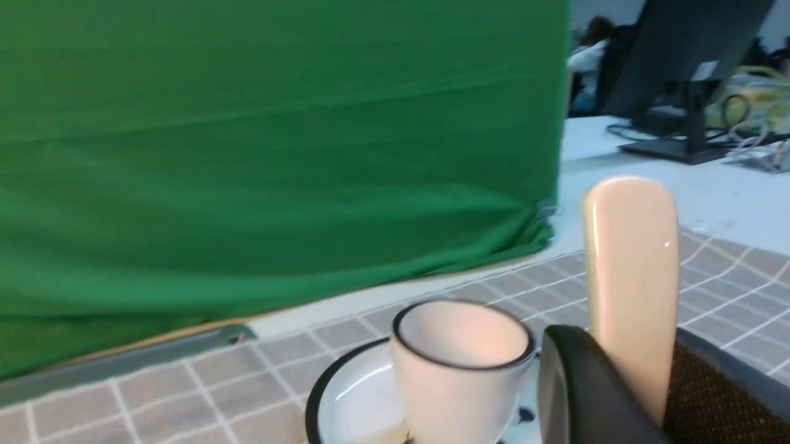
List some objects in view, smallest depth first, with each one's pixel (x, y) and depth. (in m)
1. white cup: [460, 367], 0.267 m
2. white plate: [355, 401], 0.348 m
3. green cloth: [166, 166], 0.404 m
4. black monitor: [681, 54], 1.091 m

